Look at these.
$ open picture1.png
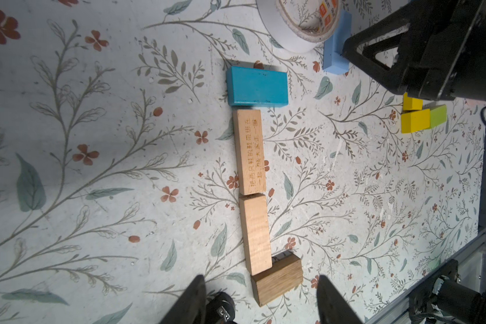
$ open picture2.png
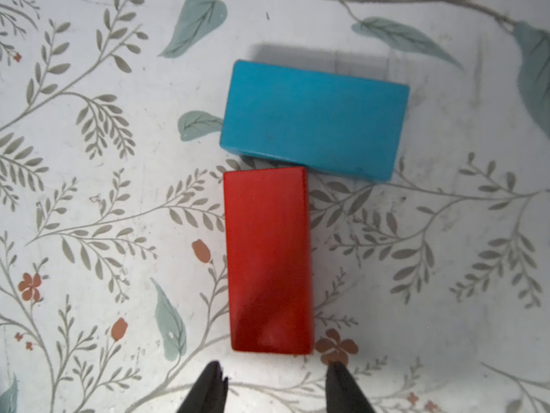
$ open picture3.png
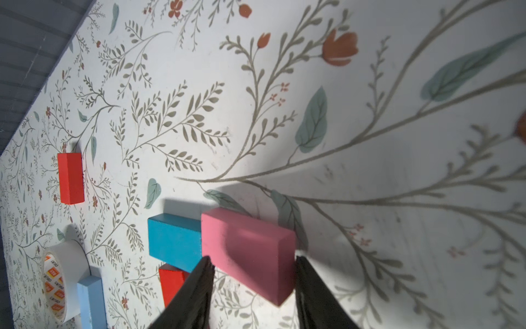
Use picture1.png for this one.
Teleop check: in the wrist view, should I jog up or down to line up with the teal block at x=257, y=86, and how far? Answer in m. 0.074 up
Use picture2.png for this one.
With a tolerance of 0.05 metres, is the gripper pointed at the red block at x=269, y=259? yes
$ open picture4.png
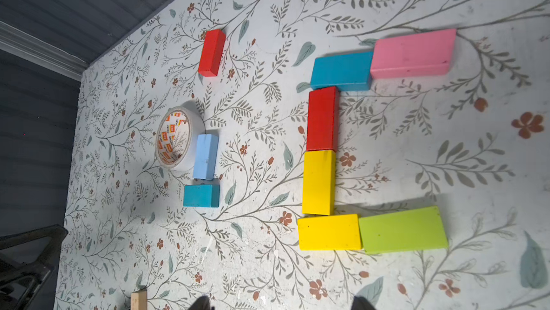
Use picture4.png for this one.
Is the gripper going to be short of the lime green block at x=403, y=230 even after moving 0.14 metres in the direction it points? no
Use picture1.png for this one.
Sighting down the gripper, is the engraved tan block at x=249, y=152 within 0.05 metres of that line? yes
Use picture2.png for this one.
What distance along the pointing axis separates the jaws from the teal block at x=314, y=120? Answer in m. 0.036
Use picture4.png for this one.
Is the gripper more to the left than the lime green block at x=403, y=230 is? yes
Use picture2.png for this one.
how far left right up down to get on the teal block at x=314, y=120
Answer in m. 0.011 right / 0.071 up
